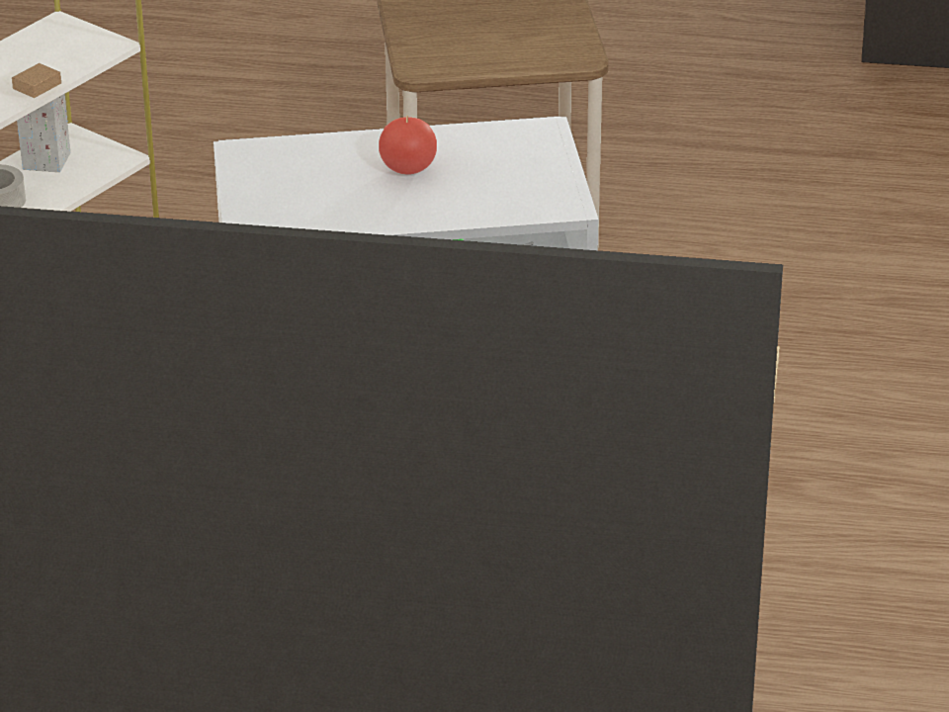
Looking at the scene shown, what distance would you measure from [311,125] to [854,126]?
1238mm

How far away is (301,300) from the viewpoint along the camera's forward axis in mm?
3577

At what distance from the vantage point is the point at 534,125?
4.063 m

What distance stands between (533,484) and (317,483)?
0.292m

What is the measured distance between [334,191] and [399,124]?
0.431ft

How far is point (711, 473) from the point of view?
3.638 metres

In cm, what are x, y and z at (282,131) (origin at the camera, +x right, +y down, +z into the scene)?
(-43.8, -51.2, 636.9)

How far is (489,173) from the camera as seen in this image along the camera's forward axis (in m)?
3.953

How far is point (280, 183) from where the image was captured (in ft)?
12.906

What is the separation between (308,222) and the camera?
12.623 feet

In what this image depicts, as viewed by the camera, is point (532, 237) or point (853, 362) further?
point (853, 362)

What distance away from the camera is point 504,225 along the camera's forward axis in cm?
383.9

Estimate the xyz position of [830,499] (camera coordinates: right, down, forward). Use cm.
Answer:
(66.8, 26.9, 523.8)

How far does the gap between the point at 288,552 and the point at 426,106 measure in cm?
277.3

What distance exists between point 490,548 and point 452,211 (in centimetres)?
47.5

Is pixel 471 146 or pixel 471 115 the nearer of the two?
pixel 471 146

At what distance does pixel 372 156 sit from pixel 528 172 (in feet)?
0.744

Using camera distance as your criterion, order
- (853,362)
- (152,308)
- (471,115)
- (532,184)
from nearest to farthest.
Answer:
1. (152,308)
2. (532,184)
3. (853,362)
4. (471,115)

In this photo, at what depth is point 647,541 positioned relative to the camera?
3.718m

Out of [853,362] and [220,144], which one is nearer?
[220,144]

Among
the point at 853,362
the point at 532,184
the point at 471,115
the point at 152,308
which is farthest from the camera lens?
the point at 471,115

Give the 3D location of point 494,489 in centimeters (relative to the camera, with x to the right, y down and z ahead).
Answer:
(2.7, 17.8, 370.6)

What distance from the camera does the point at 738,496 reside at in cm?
365.4
